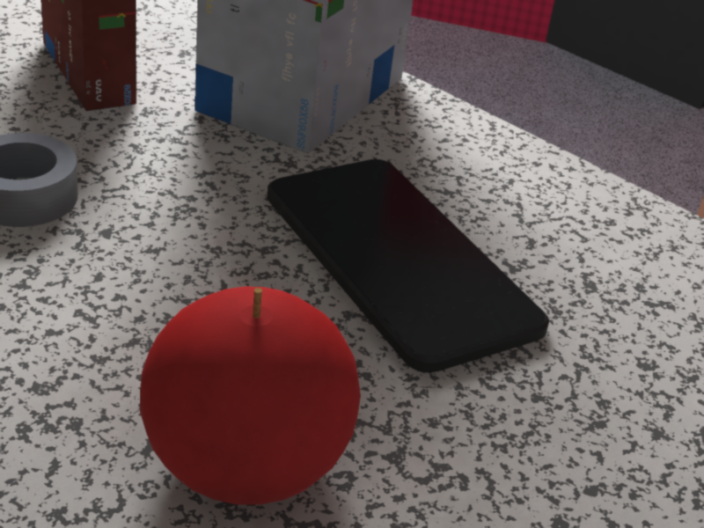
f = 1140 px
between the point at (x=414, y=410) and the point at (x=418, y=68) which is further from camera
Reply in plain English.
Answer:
My answer is the point at (x=418, y=68).
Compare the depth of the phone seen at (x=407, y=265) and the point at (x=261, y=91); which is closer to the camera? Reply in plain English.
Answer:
The phone seen at (x=407, y=265) sits closer.
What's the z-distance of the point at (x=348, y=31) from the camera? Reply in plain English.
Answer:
Estimated at 56.7 centimeters.
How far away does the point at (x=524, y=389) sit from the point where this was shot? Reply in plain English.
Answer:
Its depth is about 45.0 centimeters.
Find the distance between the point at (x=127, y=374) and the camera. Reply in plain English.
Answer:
About 43.3 centimeters.
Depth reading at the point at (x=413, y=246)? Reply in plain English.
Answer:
About 50.7 centimeters.
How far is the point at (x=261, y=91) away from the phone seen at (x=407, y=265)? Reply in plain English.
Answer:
They're about 13.5 centimeters apart.
